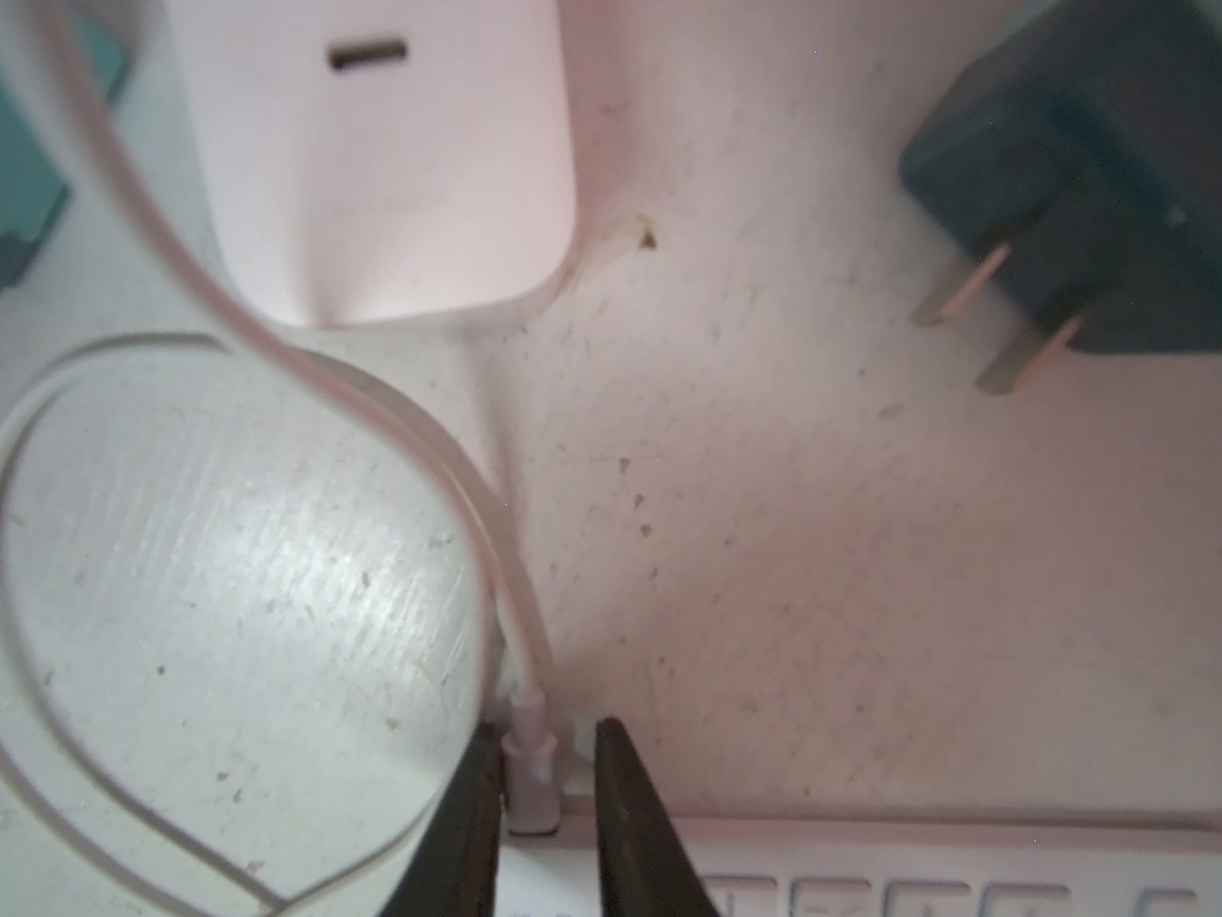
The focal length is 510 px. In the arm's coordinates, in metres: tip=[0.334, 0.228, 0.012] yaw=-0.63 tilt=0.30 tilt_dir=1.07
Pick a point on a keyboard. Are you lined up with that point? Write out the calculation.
Keyboard: at (773, 867)
Spot straight below the gripper: (556, 750)
Offset right in the picture ~ 0.041 m
Offset up in the picture ~ -0.020 m
Picture right, in the arm's axes = (cos(yaw), sin(yaw)) = (cos(-0.63), sin(-0.63)) = (0.808, -0.589)
Picture up, in the arm's axes = (-sin(yaw), cos(yaw)) = (0.589, 0.808)
Move = offset right * picture right + offset up * picture up = 0.041 * (0.808, -0.589) + (-0.020) * (0.589, 0.808) = (0.021, -0.040) m
New position = tip + move = (0.334, 0.228) + (0.021, -0.040) = (0.355, 0.188) m
Distance to move = sqrt(0.021**2 + (-0.040)**2) = 0.045 m
Lined up (within 0.02 m)? 0.045 >= 0.02, so no
